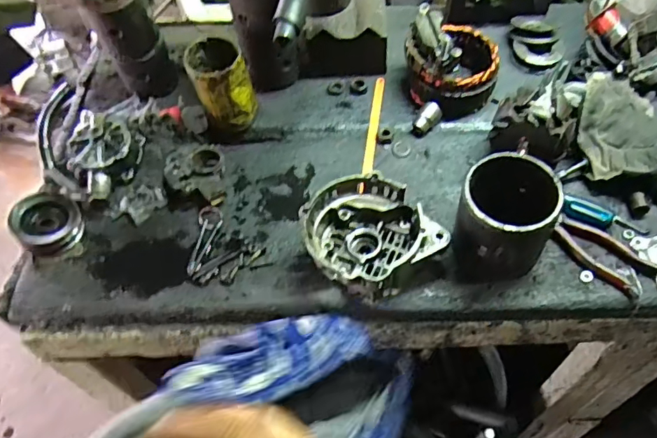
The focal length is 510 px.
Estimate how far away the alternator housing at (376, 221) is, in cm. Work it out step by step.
Edge pixels: (303, 233), (449, 233)
True size ~ 17.8 cm
Size in the image = 449 - 303 = 146 px
Depth = focal length * true size / size in the image = 510 * 17.8 / 146 = 62.2 cm
